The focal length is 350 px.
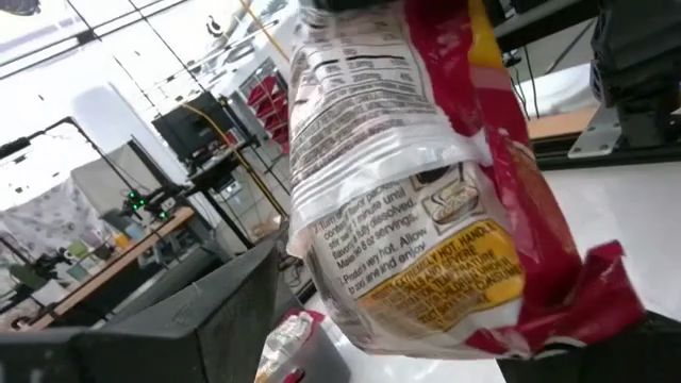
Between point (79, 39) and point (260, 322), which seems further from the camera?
point (79, 39)

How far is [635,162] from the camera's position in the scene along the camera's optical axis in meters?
0.405

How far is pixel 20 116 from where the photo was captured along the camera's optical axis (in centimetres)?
323.8

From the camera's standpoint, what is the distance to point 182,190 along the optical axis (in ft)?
9.504

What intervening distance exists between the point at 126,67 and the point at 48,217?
1.745 m

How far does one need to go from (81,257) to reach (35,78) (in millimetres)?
2178

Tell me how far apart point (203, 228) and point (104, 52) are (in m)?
2.479

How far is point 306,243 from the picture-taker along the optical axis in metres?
0.082

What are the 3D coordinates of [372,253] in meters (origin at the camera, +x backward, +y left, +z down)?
(-0.072, -0.006, 0.012)

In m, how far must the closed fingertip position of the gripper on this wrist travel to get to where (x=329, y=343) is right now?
0.283

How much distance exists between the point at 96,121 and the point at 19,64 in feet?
2.421

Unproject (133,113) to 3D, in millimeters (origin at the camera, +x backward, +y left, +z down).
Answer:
(-3785, 2318, -900)

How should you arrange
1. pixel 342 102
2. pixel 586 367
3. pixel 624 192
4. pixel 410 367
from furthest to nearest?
1. pixel 624 192
2. pixel 410 367
3. pixel 342 102
4. pixel 586 367

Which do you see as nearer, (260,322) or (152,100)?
(260,322)

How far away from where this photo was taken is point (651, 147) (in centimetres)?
39.4

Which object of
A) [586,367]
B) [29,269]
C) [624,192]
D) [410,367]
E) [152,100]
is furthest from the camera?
[152,100]

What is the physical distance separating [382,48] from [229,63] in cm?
509.4

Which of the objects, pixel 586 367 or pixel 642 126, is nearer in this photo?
pixel 586 367

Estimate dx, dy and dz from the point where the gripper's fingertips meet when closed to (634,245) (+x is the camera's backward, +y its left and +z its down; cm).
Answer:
(-21.3, -26.6, 2.9)

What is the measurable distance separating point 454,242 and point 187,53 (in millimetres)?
4790

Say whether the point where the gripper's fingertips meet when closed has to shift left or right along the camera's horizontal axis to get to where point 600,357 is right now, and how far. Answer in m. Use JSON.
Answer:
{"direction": "right", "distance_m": 0.033}

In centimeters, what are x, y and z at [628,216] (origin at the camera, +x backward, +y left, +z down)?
(-35.4, -29.7, 2.3)

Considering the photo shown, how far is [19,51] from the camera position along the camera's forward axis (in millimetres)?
3175

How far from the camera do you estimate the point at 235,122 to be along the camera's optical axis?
9.545 ft

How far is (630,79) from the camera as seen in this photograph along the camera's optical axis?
36.6 centimetres

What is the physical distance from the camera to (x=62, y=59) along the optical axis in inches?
134.04

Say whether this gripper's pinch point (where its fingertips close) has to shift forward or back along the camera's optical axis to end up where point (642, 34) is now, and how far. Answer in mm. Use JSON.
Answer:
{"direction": "forward", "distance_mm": 232}
